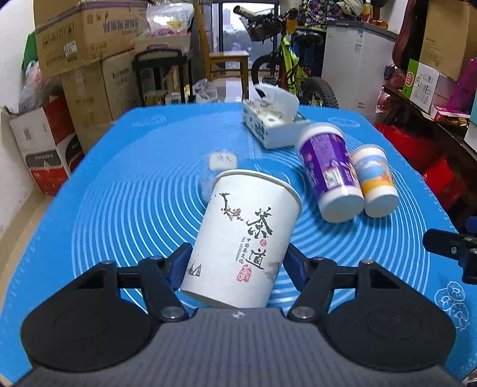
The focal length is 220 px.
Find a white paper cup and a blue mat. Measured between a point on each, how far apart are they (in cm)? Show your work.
White paper cup: pixel (247, 238), depth ≈ 11.0 cm
Blue mat: pixel (134, 193), depth ≈ 28.6 cm
Gap in the image plane ≈ 15.2 cm
Depth gap = 28.6 - 11.0 = 17.6 cm
Total distance = sqrt(gap in the image plane^2 + depth gap^2) = sqrt(15.2^2 + 17.6^2) = 23.3 cm
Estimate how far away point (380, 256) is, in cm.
21.0
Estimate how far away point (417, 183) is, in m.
0.31
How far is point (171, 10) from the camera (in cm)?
57.1
